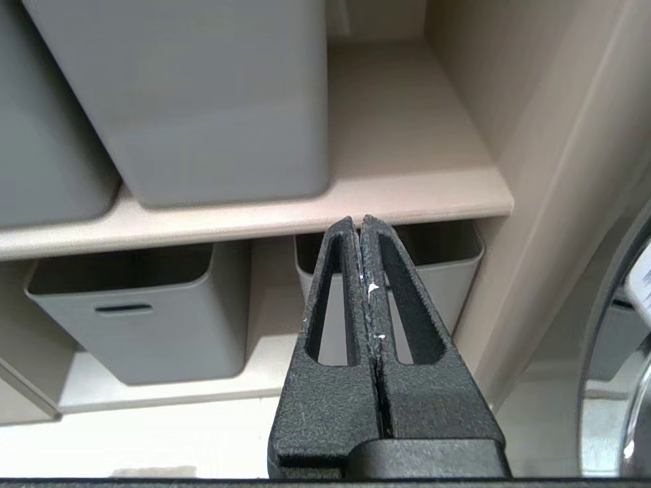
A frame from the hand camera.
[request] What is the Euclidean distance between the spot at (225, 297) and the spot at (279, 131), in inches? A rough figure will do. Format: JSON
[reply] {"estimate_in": 13}
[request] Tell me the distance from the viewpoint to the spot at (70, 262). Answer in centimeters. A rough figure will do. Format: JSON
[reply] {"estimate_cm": 68}
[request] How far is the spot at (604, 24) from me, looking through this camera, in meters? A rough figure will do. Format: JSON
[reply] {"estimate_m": 0.32}
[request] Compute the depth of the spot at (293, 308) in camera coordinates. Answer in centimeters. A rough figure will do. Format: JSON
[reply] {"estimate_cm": 90}
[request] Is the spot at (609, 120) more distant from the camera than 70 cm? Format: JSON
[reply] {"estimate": false}
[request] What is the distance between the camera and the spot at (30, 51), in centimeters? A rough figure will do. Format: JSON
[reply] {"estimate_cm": 37}
